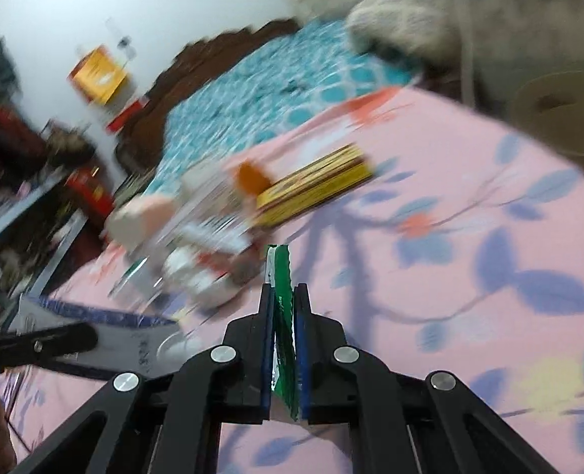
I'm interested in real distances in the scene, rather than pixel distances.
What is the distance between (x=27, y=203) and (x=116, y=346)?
1.886m

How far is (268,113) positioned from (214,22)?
1.623 meters

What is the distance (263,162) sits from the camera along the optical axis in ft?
1.806

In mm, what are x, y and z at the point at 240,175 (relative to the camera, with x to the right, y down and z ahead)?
(-61, -74, 366)

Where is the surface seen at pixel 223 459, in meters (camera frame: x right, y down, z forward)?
(-0.040, 0.133, 0.148)

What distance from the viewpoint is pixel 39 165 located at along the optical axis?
1.542 m

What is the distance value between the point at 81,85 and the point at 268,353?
8.673ft

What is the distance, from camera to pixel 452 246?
18.5 cm

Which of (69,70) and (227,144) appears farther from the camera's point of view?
(69,70)

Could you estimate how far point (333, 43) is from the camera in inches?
59.70

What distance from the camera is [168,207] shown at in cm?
37.8

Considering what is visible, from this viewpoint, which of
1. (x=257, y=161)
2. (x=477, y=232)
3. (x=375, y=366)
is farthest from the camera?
(x=257, y=161)

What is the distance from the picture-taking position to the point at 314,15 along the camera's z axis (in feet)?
6.410

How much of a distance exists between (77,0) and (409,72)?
2.654m

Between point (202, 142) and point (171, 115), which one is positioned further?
point (171, 115)

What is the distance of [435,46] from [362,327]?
0.571 m

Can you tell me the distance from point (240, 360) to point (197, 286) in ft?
0.607

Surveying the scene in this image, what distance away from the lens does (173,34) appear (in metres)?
1.889

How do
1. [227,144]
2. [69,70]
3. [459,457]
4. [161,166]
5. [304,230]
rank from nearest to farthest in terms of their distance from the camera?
[459,457]
[304,230]
[227,144]
[161,166]
[69,70]

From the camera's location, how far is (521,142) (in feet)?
0.659

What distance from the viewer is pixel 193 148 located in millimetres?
1196

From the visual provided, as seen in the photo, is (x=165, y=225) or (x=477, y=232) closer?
(x=477, y=232)

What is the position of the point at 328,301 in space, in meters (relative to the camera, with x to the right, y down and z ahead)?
(0.025, 0.044, 0.210)
